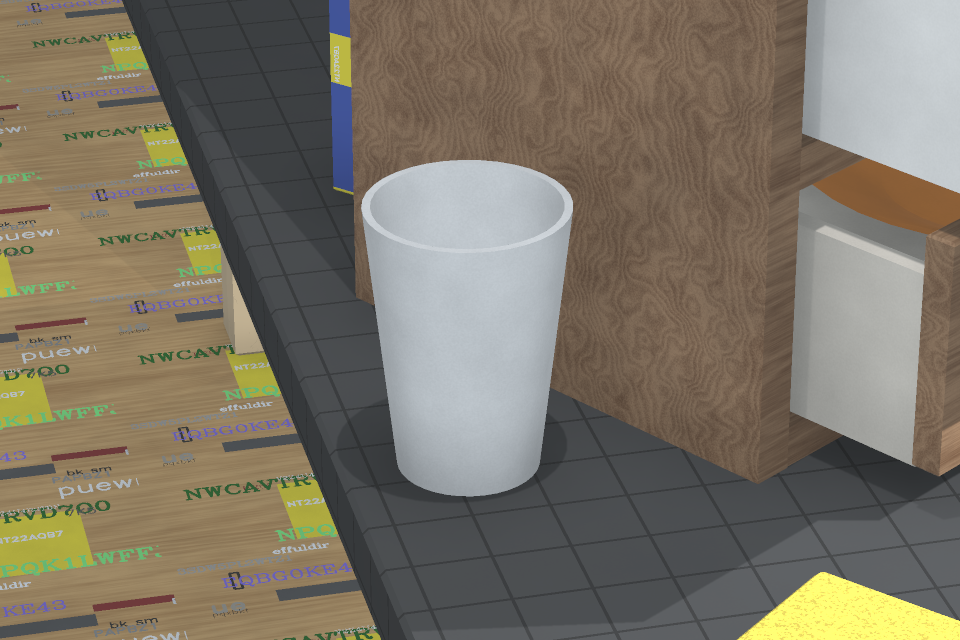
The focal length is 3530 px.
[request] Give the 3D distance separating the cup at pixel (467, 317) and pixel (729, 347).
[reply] 0.3 feet
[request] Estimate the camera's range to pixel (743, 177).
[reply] 4.0 feet
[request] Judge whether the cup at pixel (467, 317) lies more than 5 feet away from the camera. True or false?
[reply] false
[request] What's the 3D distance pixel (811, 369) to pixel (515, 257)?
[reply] 0.4 feet
